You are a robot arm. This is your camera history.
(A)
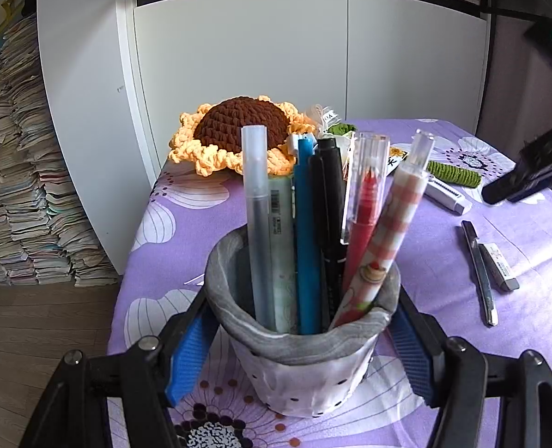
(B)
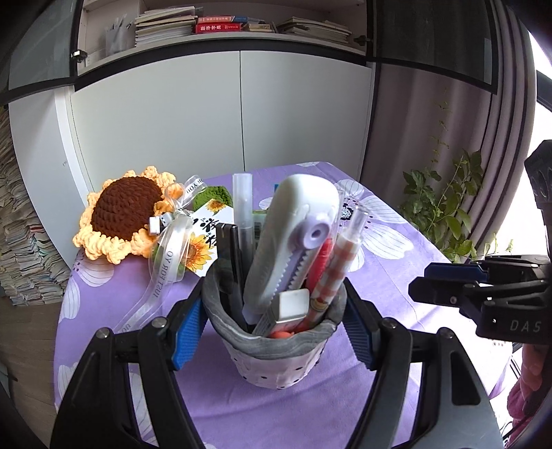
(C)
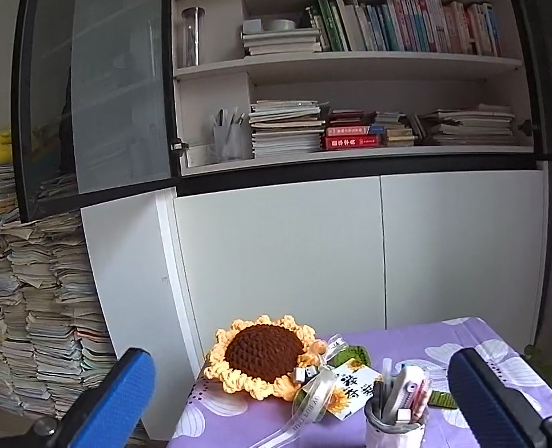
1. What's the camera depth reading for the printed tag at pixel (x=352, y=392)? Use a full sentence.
Seen from the camera, the printed tag at pixel (x=352, y=392) lies at a depth of 17.9 inches.
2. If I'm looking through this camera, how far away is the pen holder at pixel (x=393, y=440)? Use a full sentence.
Looking through the camera, the pen holder at pixel (x=393, y=440) is about 11.3 inches away.
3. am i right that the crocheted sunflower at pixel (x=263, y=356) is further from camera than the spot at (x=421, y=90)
no
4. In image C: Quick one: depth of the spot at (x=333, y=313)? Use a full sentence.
Measured from the camera, the spot at (x=333, y=313) is 35.1 inches away.
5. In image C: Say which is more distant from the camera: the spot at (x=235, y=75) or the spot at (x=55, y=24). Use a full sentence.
Of the two, the spot at (x=235, y=75) and the spot at (x=55, y=24), the farther is the spot at (x=235, y=75).
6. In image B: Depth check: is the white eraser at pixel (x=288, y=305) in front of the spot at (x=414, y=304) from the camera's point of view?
yes
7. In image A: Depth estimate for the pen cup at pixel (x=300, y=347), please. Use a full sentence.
The distance from the camera to the pen cup at pixel (x=300, y=347) is 2.9 inches.
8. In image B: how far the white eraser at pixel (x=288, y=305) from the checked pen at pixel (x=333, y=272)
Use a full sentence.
A string stretched from the white eraser at pixel (x=288, y=305) to the checked pen at pixel (x=333, y=272) would measure 0.9 inches.
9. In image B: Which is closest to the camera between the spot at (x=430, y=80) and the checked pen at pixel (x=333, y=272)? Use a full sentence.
Between the spot at (x=430, y=80) and the checked pen at pixel (x=333, y=272), the one more in the foreground is the checked pen at pixel (x=333, y=272).
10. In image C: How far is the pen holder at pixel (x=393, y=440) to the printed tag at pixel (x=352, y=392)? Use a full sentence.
The printed tag at pixel (x=352, y=392) lies at a distance from the pen holder at pixel (x=393, y=440) of about 6.7 inches.
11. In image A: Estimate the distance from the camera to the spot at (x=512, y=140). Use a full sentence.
Measured from the camera, the spot at (x=512, y=140) is 26.5 inches away.
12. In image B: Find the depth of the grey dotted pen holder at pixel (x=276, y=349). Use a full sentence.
The depth at the grey dotted pen holder at pixel (x=276, y=349) is 2.8 inches.
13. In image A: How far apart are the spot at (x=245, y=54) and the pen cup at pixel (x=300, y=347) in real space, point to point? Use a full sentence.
Measured in 3D, the distance from the spot at (x=245, y=54) to the pen cup at pixel (x=300, y=347) is 26.2 inches.
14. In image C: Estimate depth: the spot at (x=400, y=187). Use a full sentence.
The spot at (x=400, y=187) lies at roughly 32.5 inches from the camera.
